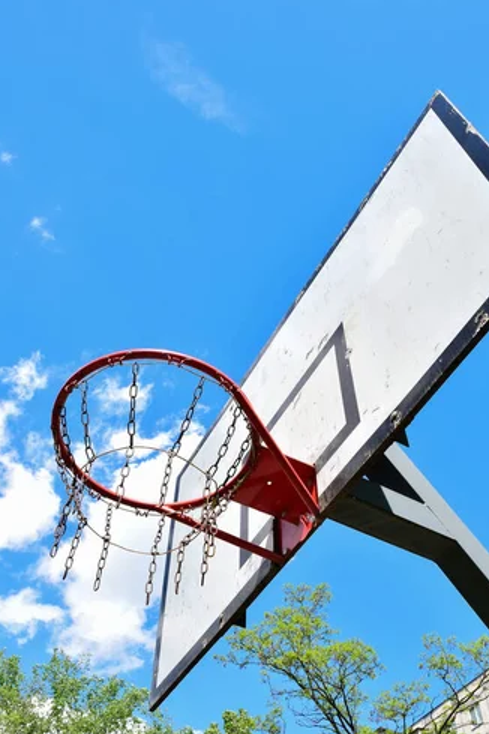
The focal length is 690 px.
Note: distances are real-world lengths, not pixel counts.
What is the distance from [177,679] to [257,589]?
0.92 meters

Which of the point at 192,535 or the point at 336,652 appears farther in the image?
the point at 336,652

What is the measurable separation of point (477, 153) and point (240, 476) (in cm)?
185

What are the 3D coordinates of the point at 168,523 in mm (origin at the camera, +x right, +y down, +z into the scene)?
(-518, 1069, 4717)

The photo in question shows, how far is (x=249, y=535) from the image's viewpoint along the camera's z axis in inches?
150

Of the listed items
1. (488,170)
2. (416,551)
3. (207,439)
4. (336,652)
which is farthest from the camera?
(336,652)

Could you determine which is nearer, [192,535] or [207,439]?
[192,535]

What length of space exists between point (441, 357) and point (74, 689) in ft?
82.0

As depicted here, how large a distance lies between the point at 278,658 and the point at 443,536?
37.2 ft

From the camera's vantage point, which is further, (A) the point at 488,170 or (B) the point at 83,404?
(B) the point at 83,404

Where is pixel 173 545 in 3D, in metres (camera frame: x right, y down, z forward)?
(-0.48, 1.20, 4.64)

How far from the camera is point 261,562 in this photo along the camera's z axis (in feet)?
11.7

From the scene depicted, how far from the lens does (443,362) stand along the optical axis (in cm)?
263

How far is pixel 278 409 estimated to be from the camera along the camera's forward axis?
153 inches

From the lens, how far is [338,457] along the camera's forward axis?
310cm

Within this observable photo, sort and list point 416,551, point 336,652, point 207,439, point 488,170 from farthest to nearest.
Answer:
1. point 336,652
2. point 207,439
3. point 416,551
4. point 488,170

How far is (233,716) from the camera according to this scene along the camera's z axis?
24646 mm

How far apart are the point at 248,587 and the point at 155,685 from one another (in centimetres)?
115

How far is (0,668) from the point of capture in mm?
23647

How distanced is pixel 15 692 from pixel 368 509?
916 inches

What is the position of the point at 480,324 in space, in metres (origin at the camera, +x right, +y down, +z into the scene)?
(0.87, -0.15, 2.51)

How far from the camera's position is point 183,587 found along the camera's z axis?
4486mm

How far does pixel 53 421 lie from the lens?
3328mm
